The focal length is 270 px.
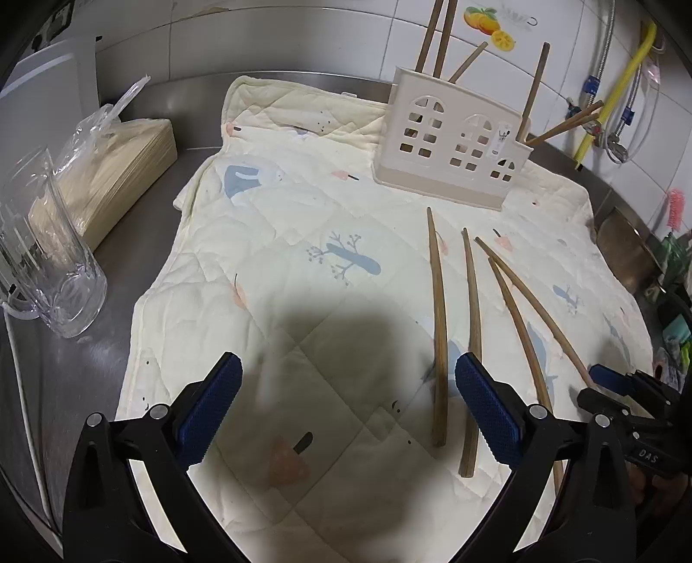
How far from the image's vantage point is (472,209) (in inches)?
12.21

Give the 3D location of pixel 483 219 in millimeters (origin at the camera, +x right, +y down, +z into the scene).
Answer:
(169, -76, 299)

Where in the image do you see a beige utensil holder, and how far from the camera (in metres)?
[450,138], 0.252 metres

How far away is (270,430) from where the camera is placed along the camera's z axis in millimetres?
120

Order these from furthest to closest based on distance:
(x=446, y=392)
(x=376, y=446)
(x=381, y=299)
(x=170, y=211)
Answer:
(x=170, y=211) → (x=381, y=299) → (x=446, y=392) → (x=376, y=446)

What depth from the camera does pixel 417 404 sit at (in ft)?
0.472

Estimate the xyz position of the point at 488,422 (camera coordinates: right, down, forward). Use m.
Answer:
(0.049, 0.050, 0.075)

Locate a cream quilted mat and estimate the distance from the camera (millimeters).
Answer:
(302, 242), 216 millimeters

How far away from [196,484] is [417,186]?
34.6 centimetres

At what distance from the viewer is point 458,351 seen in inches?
6.80

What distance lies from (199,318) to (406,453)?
0.150 m

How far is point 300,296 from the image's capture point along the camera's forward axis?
181 millimetres

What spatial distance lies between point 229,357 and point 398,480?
0.354 feet

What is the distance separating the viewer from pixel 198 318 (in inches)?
5.95

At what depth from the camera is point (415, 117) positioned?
0.239m

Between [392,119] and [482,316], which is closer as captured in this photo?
[482,316]

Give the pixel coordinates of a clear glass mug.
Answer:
(47, 277)

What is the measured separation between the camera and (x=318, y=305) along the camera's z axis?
0.588 feet

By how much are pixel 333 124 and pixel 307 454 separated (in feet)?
1.182

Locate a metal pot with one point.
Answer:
(627, 255)

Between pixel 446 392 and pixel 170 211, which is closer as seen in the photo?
pixel 446 392
